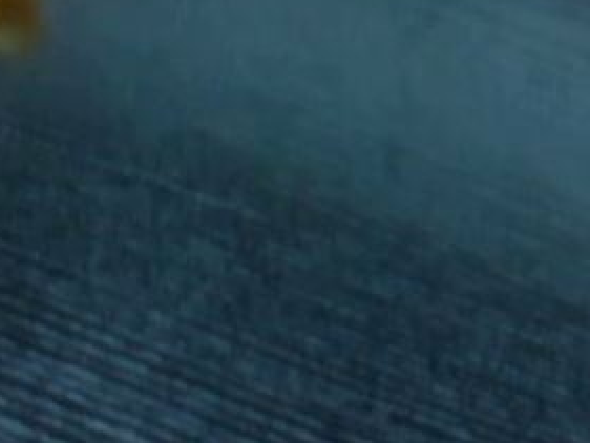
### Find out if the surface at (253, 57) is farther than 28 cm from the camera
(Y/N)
Y

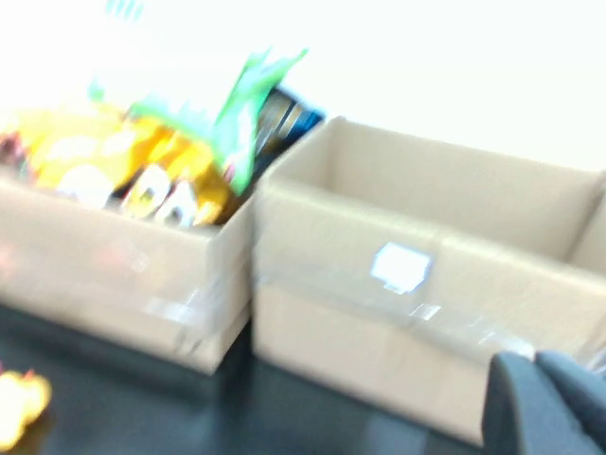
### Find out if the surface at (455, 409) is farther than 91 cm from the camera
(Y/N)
N

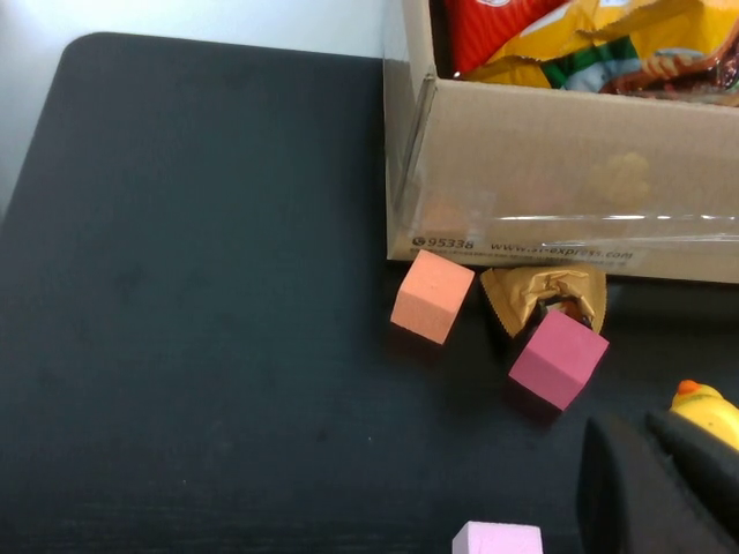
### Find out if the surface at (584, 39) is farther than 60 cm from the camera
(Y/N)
N

